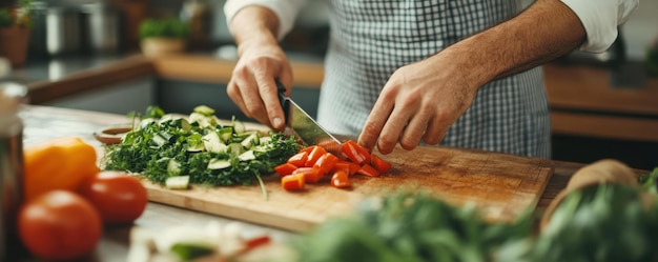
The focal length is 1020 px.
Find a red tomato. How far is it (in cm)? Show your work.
Position in the image: (116, 196)
Edge pixels: (82, 183), (145, 207)
Apparent size = √((145 − 82)² + (207 − 183)²) = 67 px
Real size ≈ 7.3 cm
Depth = focal length × real size ÷ apparent size = 1020 × 7.3 ÷ 67 = 111.1 cm
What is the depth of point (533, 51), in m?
1.331
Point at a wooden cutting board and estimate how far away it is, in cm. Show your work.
Position in the image: (408, 173)
Edge pixels: (149, 198), (550, 176)
Apparent size = √((550 − 149)² + (198 − 176)²) = 402 px
Real size ≈ 48.4 cm
Depth = focal length × real size ÷ apparent size = 1020 × 48.4 ÷ 402 = 122.8 cm
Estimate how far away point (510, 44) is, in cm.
131.6
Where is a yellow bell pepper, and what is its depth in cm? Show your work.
Position in the image: (57, 165)
Edge pixels: (24, 176), (95, 153)
Apparent size = √((95 − 24)² + (176 − 153)²) = 75 px
Real size ≈ 7.9 cm
Depth = focal length × real size ÷ apparent size = 1020 × 7.9 ÷ 75 = 107.4 cm
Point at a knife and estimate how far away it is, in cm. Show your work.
Position in the image: (306, 125)
Edge pixels: (275, 81), (340, 157)
Apparent size = √((340 − 275)² + (157 − 81)²) = 100 px
Real size ≈ 13.4 cm
Depth = focal length × real size ÷ apparent size = 1020 × 13.4 ÷ 100 = 136.7 cm
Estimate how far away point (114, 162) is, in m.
1.302
